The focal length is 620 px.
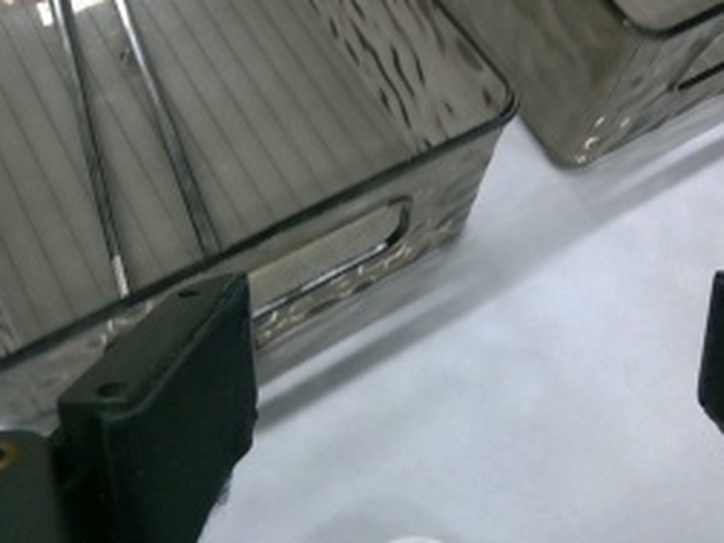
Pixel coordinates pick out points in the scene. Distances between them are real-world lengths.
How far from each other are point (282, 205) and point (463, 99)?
78mm

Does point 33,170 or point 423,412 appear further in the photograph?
point 33,170

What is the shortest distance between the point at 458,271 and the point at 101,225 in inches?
4.89

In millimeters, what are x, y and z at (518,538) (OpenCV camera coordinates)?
(48, 82, 187)

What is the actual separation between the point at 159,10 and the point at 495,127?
0.173 metres

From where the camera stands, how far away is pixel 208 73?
0.249 metres

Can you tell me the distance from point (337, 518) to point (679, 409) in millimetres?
118

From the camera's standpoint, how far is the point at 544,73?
0.695 ft

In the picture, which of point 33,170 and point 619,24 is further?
point 33,170

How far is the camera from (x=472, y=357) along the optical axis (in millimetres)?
208

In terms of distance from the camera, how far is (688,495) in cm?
19.0

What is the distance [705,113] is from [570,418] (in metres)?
0.145

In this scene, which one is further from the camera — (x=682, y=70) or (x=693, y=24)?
(x=682, y=70)

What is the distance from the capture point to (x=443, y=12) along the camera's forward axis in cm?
16.8

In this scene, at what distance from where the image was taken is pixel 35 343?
0.132m

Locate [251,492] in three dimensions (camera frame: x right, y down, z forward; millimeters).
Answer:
(-33, 67, 193)

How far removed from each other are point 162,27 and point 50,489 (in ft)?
0.771

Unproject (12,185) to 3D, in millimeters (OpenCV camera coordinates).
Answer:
(-121, -30, 230)

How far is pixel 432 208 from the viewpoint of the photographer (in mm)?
179

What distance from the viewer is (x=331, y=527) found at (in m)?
0.189

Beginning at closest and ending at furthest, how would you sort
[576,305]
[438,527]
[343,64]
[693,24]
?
[693,24] → [438,527] → [576,305] → [343,64]

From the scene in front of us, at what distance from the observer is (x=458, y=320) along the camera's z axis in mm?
213

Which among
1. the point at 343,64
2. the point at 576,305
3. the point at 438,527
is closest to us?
the point at 438,527
